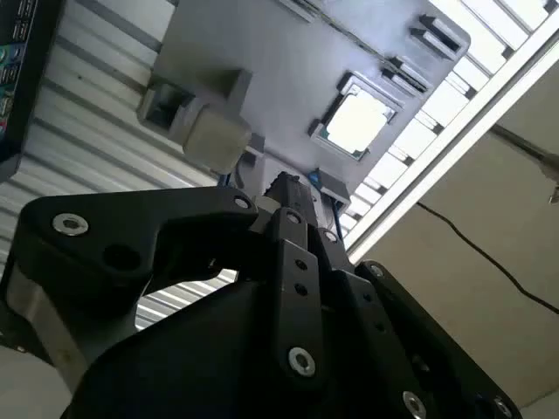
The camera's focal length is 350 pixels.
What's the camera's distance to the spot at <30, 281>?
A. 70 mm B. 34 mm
A
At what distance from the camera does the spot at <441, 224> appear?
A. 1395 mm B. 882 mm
A
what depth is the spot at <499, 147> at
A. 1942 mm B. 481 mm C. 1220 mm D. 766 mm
C
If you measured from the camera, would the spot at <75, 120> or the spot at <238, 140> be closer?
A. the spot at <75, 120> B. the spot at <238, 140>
B
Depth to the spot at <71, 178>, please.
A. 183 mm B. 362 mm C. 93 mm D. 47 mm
B
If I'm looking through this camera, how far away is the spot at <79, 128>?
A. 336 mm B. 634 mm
A
